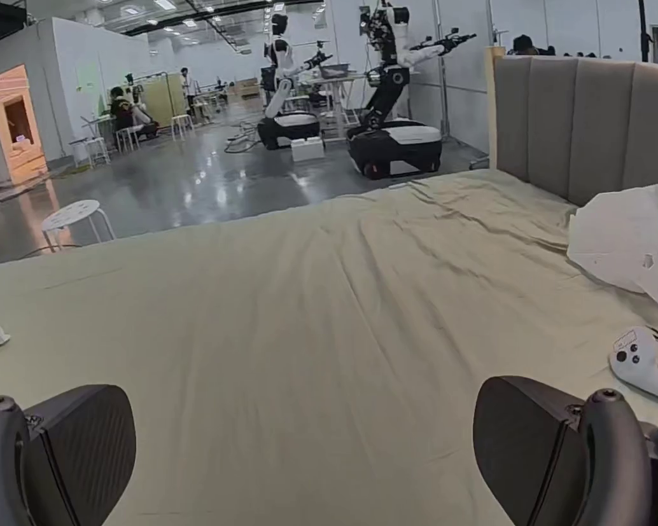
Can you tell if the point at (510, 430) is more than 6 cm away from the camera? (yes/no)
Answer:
Yes
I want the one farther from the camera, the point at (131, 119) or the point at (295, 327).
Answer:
The point at (131, 119)
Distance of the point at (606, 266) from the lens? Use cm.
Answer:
49.0 cm
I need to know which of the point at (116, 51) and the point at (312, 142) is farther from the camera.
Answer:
The point at (116, 51)
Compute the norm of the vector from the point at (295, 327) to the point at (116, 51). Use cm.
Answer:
779.4 cm
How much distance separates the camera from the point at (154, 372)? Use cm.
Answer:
47.6 cm
